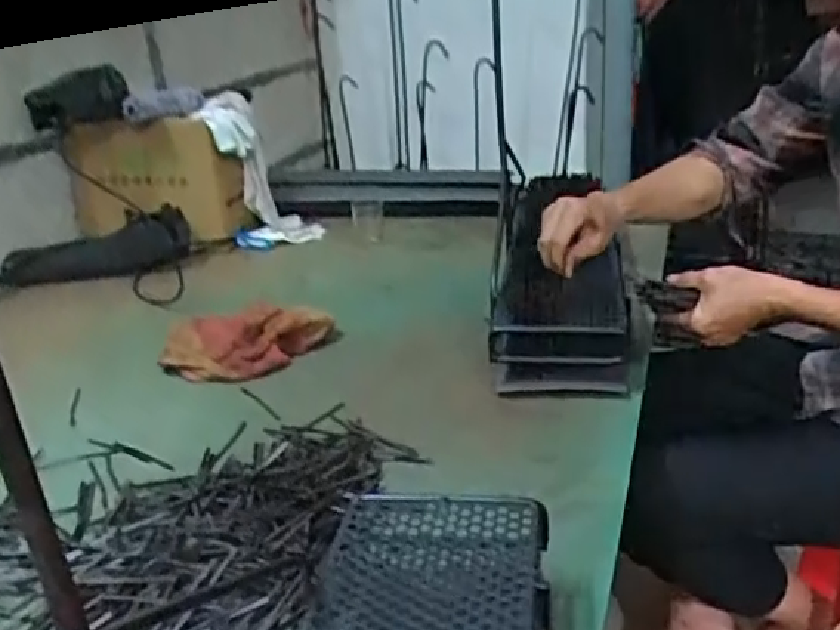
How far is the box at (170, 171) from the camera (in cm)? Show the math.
Edges: (70, 183), (243, 176)
Real size: about 32.1 cm
Size in pixels = sqrt((243 - 70)^2 + (183 - 176)^2) = 173 px
Focal length: about 830 px
Distance = focal length * real size / size in pixels = 830 * 32.1 / 173 = 154.0 cm
